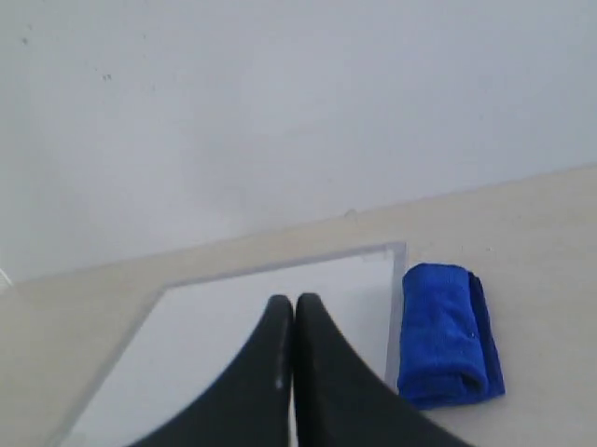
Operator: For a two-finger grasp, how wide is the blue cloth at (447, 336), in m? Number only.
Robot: 0.081
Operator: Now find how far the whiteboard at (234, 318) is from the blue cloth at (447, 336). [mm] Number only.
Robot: 299
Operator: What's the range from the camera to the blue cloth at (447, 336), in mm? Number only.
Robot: 406
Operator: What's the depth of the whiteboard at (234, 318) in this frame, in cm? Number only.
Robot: 61.1
